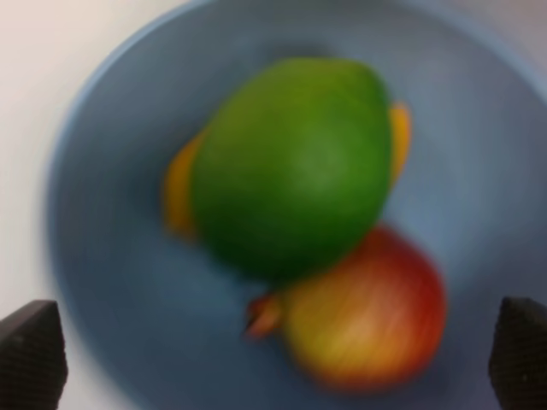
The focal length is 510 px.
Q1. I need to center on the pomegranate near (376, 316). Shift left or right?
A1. Pretty sure it's right.

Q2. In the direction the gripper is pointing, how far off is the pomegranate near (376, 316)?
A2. 7.4 cm along the approach axis.

